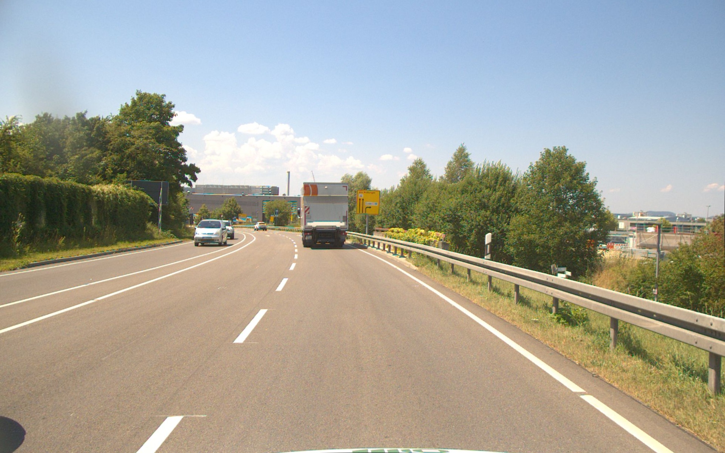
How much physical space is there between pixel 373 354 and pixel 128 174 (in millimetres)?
48683

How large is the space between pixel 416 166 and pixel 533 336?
61345 millimetres

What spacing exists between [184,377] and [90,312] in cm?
500

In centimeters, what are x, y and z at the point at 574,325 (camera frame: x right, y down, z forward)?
(299, 142, 883)

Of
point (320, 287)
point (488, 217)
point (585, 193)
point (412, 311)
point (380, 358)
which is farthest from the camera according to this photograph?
point (488, 217)

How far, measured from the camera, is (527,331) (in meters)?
8.63

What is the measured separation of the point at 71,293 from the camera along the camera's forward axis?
1278 centimetres

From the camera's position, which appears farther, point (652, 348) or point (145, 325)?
point (145, 325)

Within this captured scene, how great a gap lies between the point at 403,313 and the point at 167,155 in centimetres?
4900

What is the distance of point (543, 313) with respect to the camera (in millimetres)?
9637

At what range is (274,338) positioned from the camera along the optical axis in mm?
7903

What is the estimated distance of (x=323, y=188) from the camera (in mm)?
33821

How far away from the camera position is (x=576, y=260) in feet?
131

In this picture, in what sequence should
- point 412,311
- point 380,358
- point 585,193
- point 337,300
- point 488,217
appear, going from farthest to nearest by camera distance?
point 488,217 > point 585,193 > point 337,300 > point 412,311 > point 380,358

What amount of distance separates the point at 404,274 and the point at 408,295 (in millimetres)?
5201

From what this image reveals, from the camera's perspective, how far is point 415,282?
1533cm

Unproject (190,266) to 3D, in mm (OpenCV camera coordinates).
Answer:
(-5821, 1368, 20003)

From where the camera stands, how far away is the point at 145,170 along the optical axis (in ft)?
168

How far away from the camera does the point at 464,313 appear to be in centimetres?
1019

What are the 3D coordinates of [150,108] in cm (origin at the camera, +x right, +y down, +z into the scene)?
(-1925, -959, 5380)

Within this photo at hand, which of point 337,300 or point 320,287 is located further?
point 320,287

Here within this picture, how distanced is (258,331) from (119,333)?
183 centimetres
